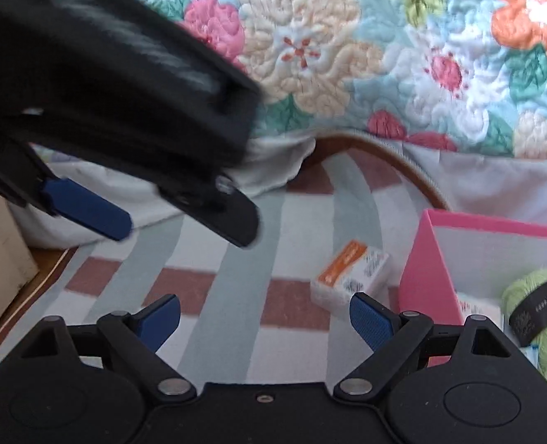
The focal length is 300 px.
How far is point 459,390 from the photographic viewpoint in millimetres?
49

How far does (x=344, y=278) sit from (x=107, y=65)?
0.944ft

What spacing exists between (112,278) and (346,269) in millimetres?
282

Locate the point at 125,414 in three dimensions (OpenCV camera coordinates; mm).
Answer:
(-27, 36, 44)

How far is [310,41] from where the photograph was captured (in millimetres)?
268

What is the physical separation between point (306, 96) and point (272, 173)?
0.439ft

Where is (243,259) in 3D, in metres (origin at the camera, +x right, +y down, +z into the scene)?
(-0.036, 0.046, 0.374)

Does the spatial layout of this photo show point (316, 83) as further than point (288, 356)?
Yes

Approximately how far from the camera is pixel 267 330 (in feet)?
0.943

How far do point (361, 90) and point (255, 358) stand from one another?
0.925 ft

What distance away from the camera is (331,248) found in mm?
376

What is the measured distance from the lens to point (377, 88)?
277 mm

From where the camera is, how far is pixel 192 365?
0.253 m

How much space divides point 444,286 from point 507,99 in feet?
0.757

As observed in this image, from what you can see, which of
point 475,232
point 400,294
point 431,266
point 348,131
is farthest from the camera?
point 348,131

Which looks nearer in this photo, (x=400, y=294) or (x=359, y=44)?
(x=359, y=44)

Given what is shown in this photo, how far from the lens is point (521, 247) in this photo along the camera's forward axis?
0.799ft

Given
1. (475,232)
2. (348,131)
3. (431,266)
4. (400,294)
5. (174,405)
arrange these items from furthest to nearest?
(348,131) → (400,294) → (475,232) → (431,266) → (174,405)

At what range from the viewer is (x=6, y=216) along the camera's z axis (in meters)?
0.299

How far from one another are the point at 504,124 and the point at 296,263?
0.292 metres

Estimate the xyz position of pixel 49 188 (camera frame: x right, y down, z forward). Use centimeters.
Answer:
(-10.4, -1.6, 11.5)

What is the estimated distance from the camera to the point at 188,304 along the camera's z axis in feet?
1.037

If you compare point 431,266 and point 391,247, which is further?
point 391,247
